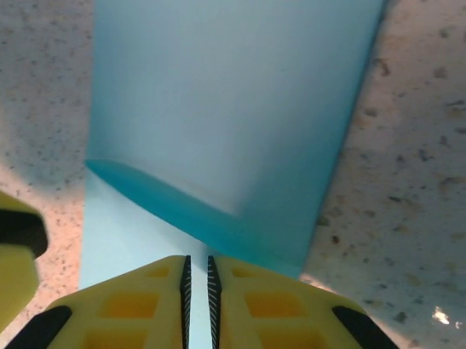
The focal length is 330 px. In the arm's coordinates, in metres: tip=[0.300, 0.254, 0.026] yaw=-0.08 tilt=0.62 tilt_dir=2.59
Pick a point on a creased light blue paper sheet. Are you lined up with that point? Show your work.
Creased light blue paper sheet: at (233, 42)
Spot straight below the gripper: (231, 244)
Error right in the image ≈ 0.001 m
Error up in the image ≈ 0.063 m
Image right, in the arm's axes = (cos(yaw), sin(yaw)) = (cos(-0.08), sin(-0.08)) = (0.997, -0.080)
Image up, in the arm's axes = (-sin(yaw), cos(yaw)) = (0.080, 0.997)
Move = error right × image right + error up × image up = 0.001 × (0.997, -0.080) + 0.063 × (0.080, 0.997) = (0.006, 0.063) m
Target = tip + move = (0.300, 0.254) + (0.006, 0.063) = (0.306, 0.317) m
Distance to move = √(0.006² + 0.063²) = 0.063 m
Lined up (within 0.02 m)? 0.063 ≥ 0.02, so no
